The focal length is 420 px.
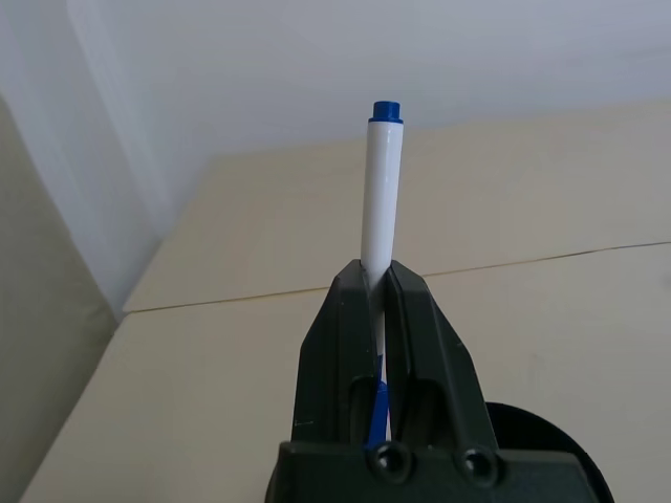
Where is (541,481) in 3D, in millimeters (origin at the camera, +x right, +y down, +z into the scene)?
(30, 33, 59)

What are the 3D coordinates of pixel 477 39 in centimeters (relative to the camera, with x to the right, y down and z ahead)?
(26.1, -39.4, 75.3)

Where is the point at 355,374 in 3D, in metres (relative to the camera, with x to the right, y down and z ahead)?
(0.004, 0.023, 0.080)

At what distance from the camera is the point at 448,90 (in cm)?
79.4

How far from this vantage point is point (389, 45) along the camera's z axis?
75.3 cm

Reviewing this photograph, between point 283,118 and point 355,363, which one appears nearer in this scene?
point 355,363

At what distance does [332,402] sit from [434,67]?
814 mm

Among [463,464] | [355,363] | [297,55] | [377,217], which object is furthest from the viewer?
[297,55]

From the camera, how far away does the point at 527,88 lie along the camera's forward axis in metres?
0.80

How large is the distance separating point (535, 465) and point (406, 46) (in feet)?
2.67

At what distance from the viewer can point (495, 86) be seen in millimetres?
793

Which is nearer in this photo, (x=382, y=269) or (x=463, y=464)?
(x=463, y=464)

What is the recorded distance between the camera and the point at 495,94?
0.80 meters

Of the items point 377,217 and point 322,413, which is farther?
point 377,217

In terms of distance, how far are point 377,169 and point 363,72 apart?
732mm

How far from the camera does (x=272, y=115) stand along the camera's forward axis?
0.81m

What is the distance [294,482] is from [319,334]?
0.04 meters

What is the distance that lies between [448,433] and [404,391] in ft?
0.04

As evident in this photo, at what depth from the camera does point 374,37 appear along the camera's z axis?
745 mm

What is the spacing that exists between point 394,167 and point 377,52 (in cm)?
73.2

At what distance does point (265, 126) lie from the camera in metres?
0.82

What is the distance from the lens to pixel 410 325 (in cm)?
9.3

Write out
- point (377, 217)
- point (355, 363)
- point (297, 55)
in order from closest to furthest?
point (355, 363)
point (377, 217)
point (297, 55)
